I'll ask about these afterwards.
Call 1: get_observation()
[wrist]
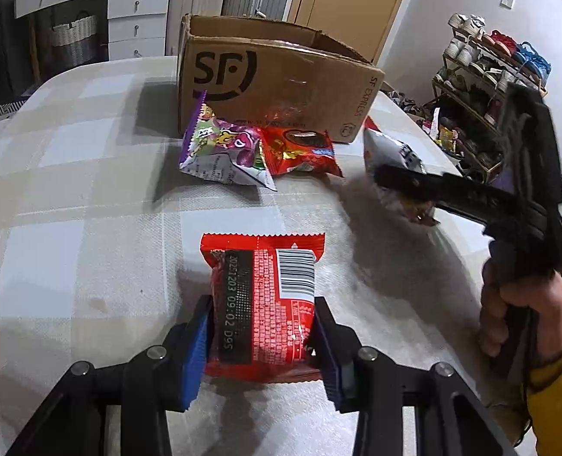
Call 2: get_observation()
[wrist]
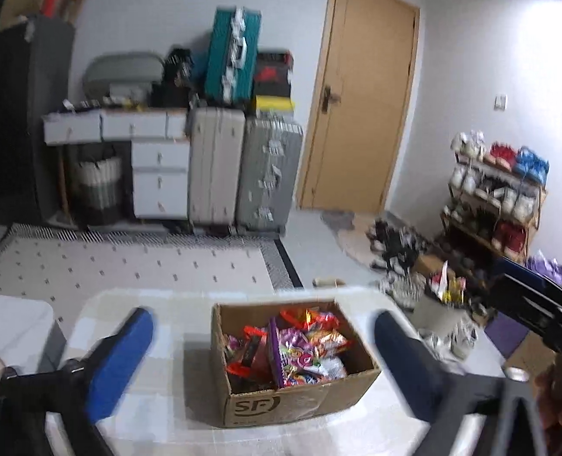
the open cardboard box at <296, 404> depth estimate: 28.2 cm.
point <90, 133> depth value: 111.1 cm.
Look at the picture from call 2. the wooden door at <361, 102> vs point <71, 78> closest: Point <71, 78>.
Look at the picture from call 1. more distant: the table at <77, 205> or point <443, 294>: Point <443, 294>.
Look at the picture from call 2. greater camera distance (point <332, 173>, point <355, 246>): Point <332, 173>.
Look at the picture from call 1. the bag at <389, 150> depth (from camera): 18.9 cm.
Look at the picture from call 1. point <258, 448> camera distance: 9.9 cm.
